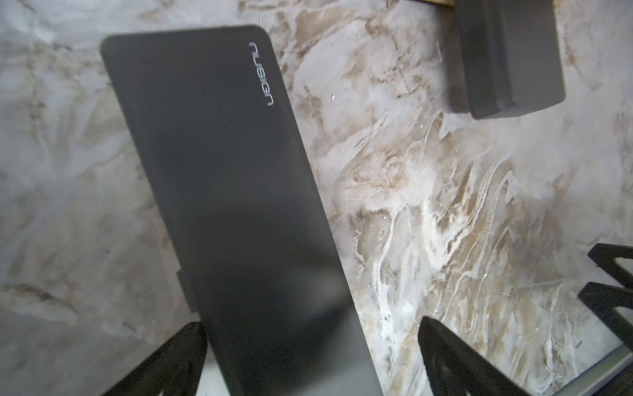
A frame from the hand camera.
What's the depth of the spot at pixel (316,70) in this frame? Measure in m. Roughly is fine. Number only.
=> 0.14
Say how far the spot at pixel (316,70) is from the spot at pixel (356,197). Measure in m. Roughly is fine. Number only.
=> 0.08
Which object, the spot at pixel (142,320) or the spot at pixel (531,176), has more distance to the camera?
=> spot at pixel (531,176)
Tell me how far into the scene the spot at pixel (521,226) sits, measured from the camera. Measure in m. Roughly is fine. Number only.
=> 0.21
